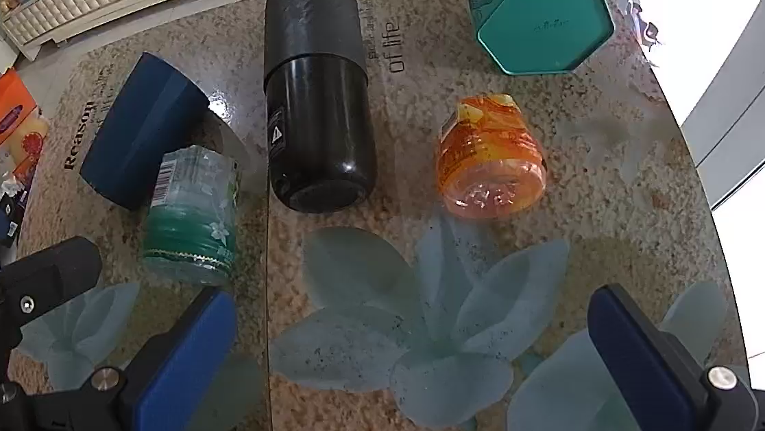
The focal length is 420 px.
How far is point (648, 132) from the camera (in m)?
0.29
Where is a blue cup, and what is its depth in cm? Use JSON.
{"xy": [157, 111], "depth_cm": 27.8}
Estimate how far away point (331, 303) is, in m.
0.26
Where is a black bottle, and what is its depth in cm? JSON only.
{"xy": [317, 83], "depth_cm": 24.9}
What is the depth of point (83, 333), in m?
0.25
